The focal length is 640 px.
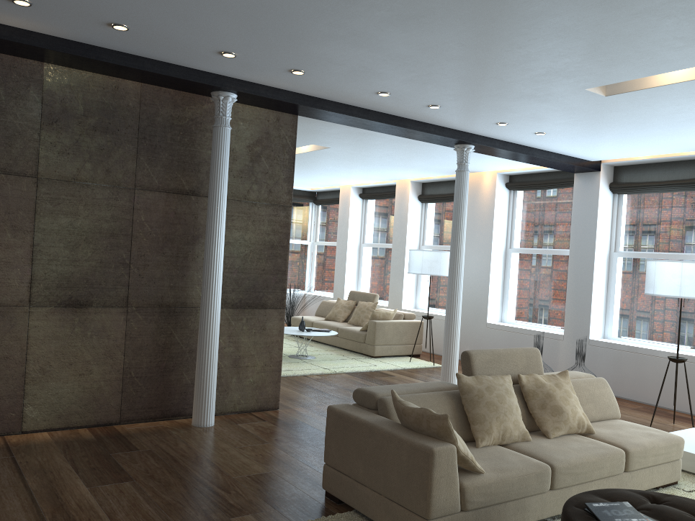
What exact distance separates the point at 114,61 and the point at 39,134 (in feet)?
2.72

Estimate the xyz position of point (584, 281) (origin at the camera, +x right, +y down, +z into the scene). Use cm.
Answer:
(316, 27, 855)

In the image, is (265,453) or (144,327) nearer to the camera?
(265,453)

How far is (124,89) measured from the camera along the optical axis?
530 cm

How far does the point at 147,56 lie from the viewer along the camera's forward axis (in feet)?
16.2

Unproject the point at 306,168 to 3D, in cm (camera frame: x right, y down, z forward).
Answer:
(-70, -155, 1081)

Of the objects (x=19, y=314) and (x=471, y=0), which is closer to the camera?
(x=471, y=0)

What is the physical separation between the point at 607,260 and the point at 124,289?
6.28 meters

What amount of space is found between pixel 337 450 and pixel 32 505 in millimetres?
1795

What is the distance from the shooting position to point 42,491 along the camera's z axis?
3864 millimetres

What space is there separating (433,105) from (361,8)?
2.30 metres

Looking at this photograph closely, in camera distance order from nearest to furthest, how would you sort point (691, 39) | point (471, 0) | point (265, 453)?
1. point (471, 0)
2. point (691, 39)
3. point (265, 453)

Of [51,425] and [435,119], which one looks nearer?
[51,425]

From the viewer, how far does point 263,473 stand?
444 centimetres

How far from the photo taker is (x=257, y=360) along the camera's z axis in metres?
6.12

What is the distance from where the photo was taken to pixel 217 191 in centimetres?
550

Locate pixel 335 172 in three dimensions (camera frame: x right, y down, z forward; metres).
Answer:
(-0.21, -1.52, 11.03)

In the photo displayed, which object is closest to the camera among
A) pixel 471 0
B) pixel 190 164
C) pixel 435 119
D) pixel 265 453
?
pixel 471 0

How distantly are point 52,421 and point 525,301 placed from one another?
692 cm

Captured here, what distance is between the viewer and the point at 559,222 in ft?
30.7

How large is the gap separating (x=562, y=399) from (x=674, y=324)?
4139 mm

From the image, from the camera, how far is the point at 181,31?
431 centimetres

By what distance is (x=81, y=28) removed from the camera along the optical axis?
4377 mm
